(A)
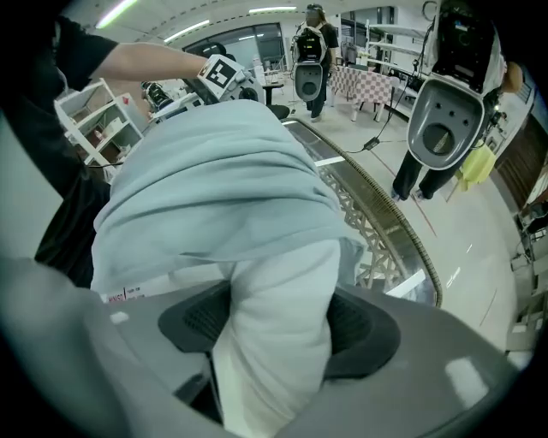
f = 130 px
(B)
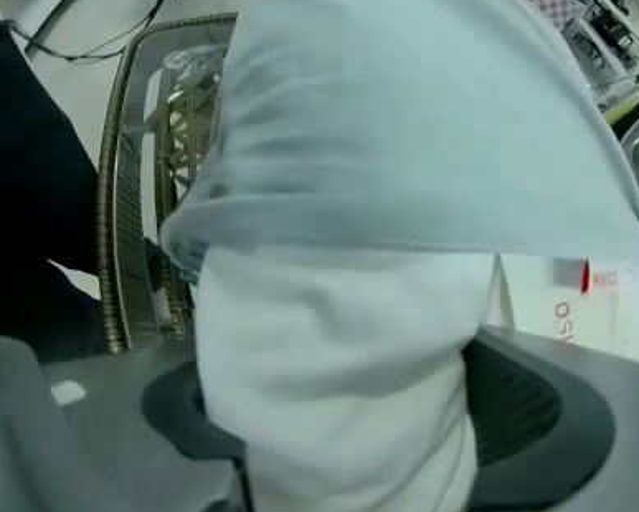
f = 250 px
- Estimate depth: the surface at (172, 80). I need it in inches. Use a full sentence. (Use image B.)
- The distance between the camera and the surface at (172, 80) comes out to 8.4 in.
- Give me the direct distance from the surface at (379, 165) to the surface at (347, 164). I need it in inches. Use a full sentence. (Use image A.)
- The Euclidean distance from the surface at (379, 165) to the surface at (347, 164) measures 51.8 in.
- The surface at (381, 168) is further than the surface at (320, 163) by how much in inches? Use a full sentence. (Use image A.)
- Depth-wise, the surface at (381, 168) exceeds the surface at (320, 163) by 29.8 in.
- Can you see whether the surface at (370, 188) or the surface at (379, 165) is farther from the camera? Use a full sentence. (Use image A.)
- From the camera's viewpoint, the farther of the surface at (370, 188) and the surface at (379, 165) is the surface at (379, 165).
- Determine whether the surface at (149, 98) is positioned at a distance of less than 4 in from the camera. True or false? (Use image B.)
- False.
